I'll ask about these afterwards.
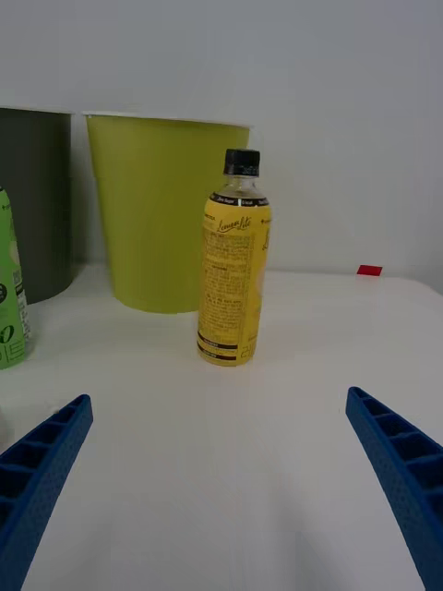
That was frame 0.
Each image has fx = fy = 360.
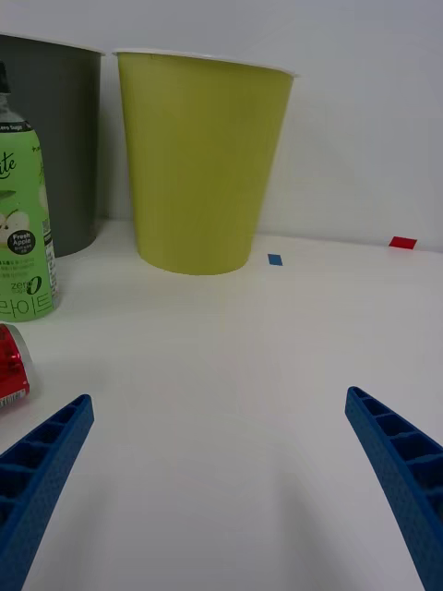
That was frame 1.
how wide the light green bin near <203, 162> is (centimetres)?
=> 17.0
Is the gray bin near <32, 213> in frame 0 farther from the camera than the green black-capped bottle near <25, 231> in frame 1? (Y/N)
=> Y
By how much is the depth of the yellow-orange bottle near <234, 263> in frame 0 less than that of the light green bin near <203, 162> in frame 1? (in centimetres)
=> 5.6
